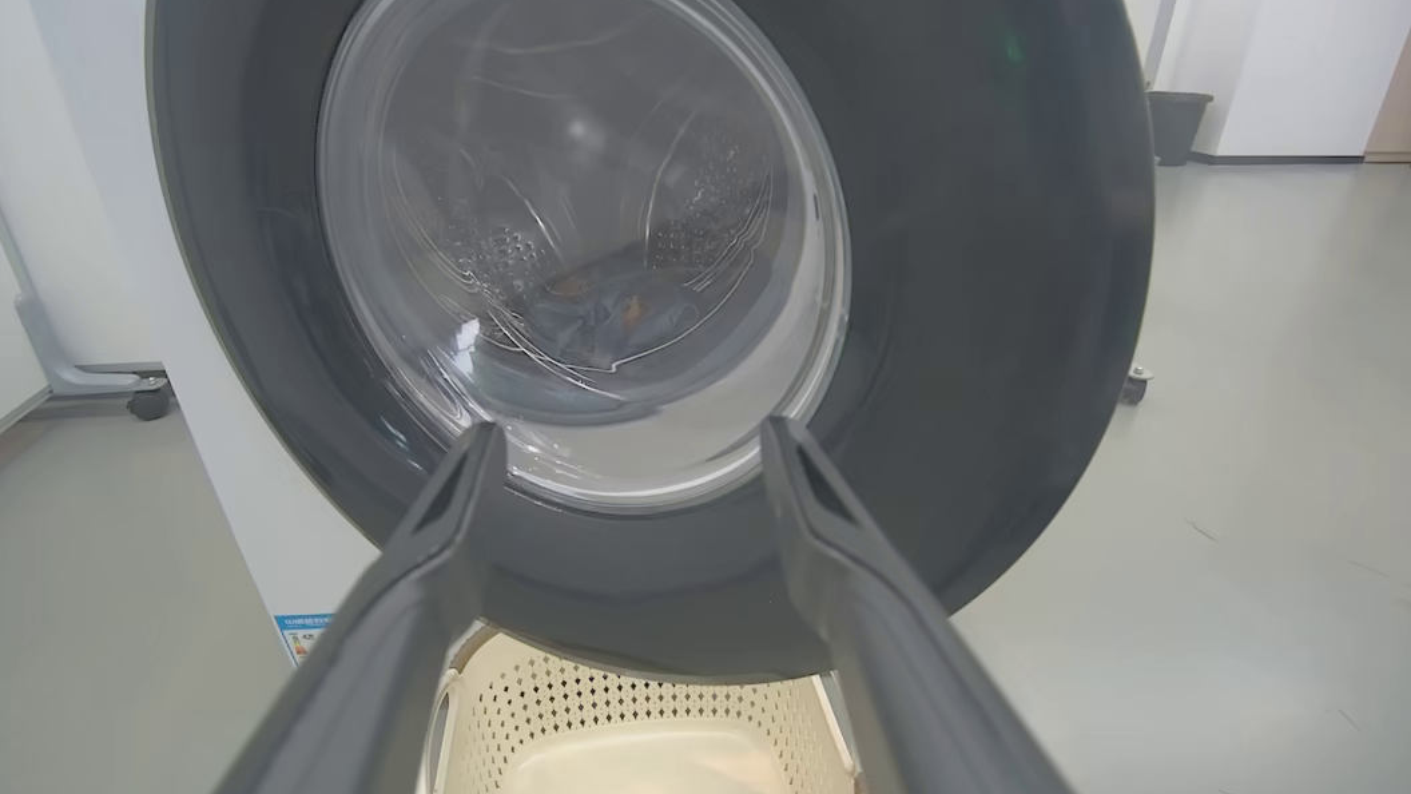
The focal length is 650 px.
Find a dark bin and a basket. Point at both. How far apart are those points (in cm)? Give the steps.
Dark bin: at (1175, 106), depth ~ 230.9 cm
Basket: at (563, 738), depth ~ 51.7 cm
Offset across the image ~ 241.5 cm
Depth offset = 230.9 - 51.7 = 179.2 cm
Total distance = sqrt(offset across the image**2 + depth offset**2) = sqrt(241.5**2 + 179.2**2) = 300.7 cm
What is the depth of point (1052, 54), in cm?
17.8
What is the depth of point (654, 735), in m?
0.523
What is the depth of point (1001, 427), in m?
0.223
